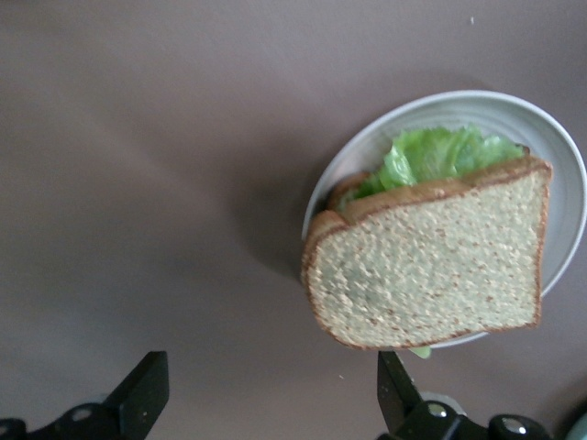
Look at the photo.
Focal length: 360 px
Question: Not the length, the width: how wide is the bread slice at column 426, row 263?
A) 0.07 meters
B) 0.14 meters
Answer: B

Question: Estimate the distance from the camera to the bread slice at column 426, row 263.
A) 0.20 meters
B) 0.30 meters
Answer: A

